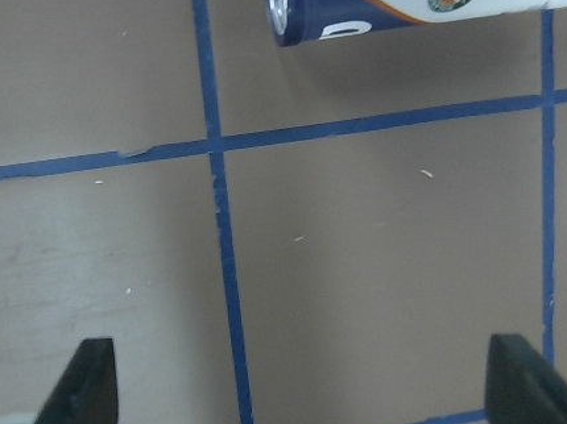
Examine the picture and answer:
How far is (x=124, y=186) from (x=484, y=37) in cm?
26.9

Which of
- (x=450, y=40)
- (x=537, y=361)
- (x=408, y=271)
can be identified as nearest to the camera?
(x=537, y=361)

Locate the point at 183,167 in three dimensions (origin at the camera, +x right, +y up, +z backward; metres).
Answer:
(-0.068, 0.030, -0.416)

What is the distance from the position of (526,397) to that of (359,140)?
32.1cm

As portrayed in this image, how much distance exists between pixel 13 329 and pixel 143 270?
9.7cm

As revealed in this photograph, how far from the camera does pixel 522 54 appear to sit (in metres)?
0.441

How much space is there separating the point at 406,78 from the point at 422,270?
0.463 feet

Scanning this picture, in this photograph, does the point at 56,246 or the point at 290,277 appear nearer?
the point at 56,246

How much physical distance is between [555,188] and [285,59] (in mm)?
225

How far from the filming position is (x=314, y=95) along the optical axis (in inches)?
16.59

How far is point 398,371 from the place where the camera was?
1.566ft

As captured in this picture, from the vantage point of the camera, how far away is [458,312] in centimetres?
47.5

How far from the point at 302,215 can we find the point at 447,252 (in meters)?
0.114

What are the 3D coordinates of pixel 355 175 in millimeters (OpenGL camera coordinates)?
(51, 26, -438)

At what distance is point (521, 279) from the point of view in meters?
0.479

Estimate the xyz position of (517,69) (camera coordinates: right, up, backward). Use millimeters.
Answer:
(165, 101, -443)

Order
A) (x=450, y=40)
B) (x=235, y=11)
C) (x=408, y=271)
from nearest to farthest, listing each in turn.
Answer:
(x=235, y=11), (x=450, y=40), (x=408, y=271)

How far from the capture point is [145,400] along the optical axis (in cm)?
44.6

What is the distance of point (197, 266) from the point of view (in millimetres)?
432

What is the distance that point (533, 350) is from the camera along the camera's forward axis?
0.443 feet

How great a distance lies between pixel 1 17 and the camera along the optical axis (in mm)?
376

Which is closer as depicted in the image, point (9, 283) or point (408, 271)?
point (9, 283)
